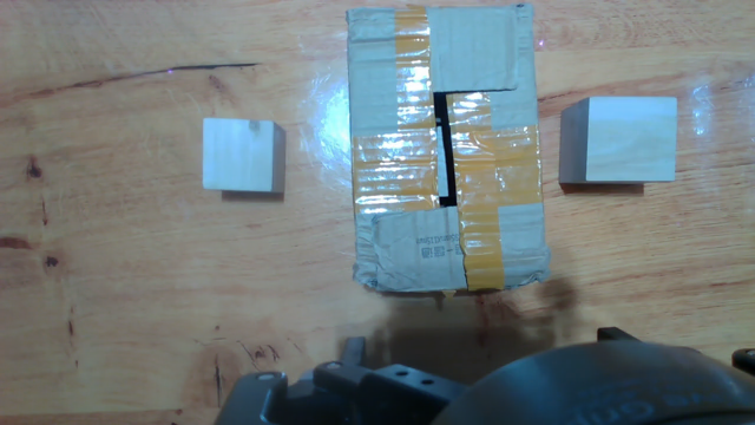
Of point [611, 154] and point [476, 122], point [611, 154] is lower.
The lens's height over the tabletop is 0.427 meters.
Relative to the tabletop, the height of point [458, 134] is 0.114 meters.
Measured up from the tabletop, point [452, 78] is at 0.115 meters.
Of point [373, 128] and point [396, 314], point [396, 314] is lower.
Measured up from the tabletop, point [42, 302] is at 0.000 meters.
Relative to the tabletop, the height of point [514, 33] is 0.113 meters.
